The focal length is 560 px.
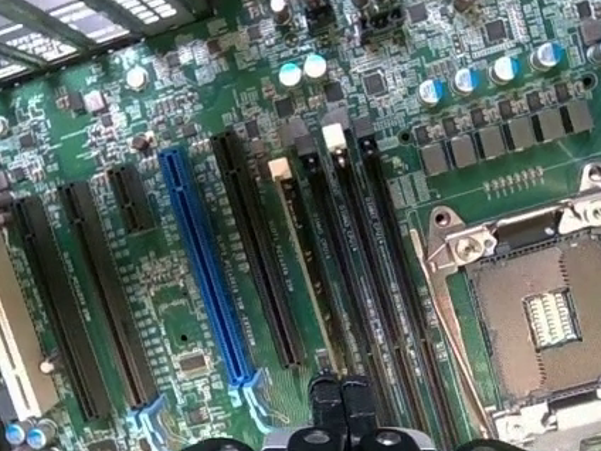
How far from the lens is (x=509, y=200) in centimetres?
20.3

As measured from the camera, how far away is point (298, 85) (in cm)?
20.1

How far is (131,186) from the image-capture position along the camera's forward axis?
20.3 centimetres

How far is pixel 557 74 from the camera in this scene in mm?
198

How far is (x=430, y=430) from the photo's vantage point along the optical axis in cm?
20.9

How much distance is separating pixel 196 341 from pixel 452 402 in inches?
3.95

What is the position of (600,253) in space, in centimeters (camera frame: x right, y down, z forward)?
(10.8, 1.0, 20.0)

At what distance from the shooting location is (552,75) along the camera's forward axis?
19.8 cm

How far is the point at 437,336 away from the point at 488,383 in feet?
0.085

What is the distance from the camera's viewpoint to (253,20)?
8.05 inches

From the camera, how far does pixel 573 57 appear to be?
0.648 ft

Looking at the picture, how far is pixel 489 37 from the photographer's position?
0.651ft

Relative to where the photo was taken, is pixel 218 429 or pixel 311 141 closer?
pixel 311 141

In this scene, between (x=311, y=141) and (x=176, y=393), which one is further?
(x=176, y=393)

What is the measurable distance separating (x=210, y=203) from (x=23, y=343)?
8.9 centimetres

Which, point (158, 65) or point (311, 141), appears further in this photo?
point (158, 65)

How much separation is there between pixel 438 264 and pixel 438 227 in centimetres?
1.3

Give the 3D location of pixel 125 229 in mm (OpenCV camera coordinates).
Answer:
(-64, 1, 204)

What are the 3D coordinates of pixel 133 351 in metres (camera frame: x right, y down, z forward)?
(-0.064, 0.048, 0.211)

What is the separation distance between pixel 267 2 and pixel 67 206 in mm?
104

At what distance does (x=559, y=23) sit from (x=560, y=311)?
0.103m
